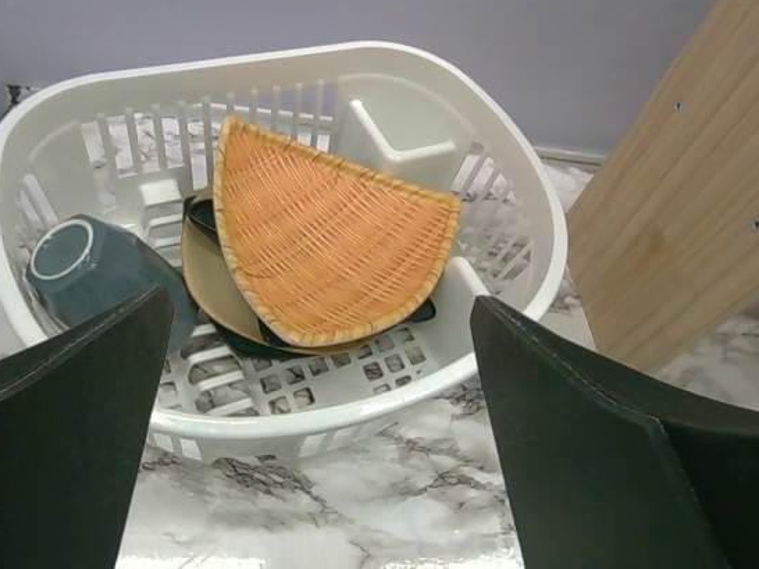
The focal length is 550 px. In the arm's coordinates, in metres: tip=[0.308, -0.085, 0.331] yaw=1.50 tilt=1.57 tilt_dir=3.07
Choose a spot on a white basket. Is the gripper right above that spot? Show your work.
White basket: at (110, 145)
Where the gripper would land: (261, 545)
Gap right in the picture ≈ -0.159 m
Gap up in the picture ≈ 0.280 m
Picture right, in the arm's axes = (cos(yaw), sin(yaw)) = (cos(1.50), sin(1.50)) = (0.071, 0.997)
Picture up, in the arm's axes = (-sin(yaw), cos(yaw)) = (-0.997, 0.071)
Move = gap right * picture right + gap up * picture up = -0.159 * (0.071, 0.997) + 0.280 * (-0.997, 0.071) = (-0.290, -0.139) m
New position = tip + move = (0.308, -0.085) + (-0.290, -0.139) = (0.018, -0.224) m
Distance to move = sqrt((-0.290)^2 + (-0.139)^2) = 0.322 m
Lined up (within 0.02 m)? 0.322 >= 0.02, so no
